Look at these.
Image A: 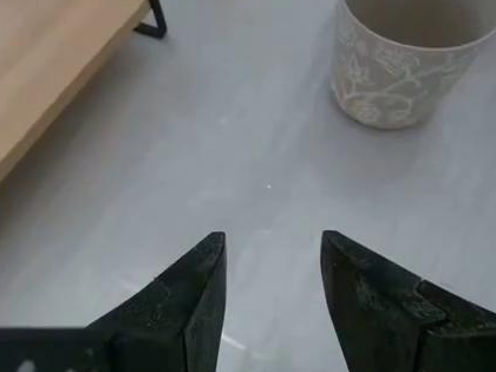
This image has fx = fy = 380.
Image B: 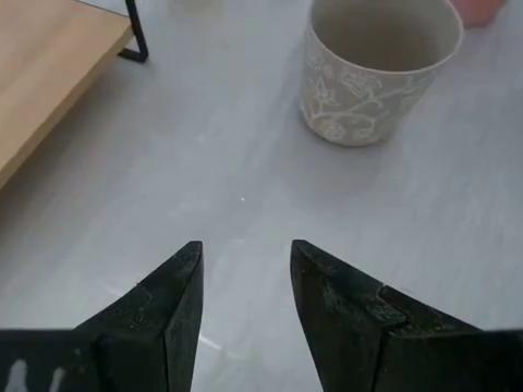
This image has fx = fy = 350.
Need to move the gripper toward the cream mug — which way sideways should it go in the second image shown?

right

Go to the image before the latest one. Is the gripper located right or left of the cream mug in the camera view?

left

